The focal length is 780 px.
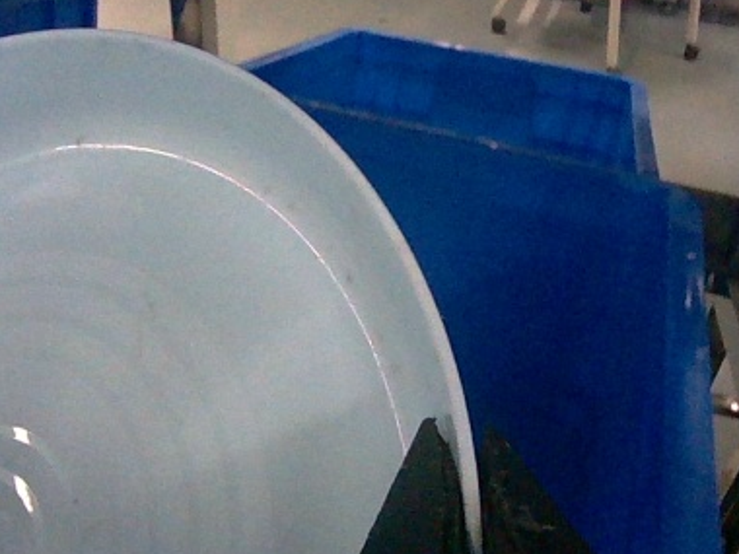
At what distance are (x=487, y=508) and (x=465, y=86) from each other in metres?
0.814

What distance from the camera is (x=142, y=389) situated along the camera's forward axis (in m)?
0.127

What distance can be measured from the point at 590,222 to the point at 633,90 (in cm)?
41.1

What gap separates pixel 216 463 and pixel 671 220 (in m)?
0.296

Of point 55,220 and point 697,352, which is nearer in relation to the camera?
point 55,220

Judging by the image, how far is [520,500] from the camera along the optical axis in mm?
81

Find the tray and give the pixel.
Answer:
(80,411)

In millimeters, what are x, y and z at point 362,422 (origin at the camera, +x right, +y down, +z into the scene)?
(-1, 20, 108)

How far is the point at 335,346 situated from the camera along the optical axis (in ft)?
0.373

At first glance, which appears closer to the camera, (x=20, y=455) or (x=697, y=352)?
(x=20, y=455)

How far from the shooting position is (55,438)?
0.420 ft

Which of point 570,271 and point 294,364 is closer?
point 294,364

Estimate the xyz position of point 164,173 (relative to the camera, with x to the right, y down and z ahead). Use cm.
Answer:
(-3.5, -1.7, 13.3)

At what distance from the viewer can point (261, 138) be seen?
0.118 meters

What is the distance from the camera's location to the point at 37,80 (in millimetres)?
136

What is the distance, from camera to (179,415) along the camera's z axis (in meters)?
0.124

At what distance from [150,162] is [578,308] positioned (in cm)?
33.7

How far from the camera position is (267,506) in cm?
11.4
